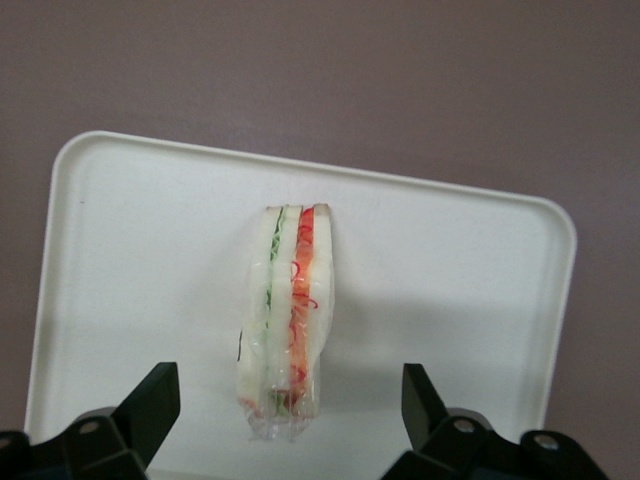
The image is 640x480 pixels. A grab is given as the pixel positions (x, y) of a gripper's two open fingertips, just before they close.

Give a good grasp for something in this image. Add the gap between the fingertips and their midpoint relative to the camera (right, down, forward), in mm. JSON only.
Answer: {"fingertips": [[230, 311], [346, 321]], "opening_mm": 73, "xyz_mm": [-21, 44, 242]}

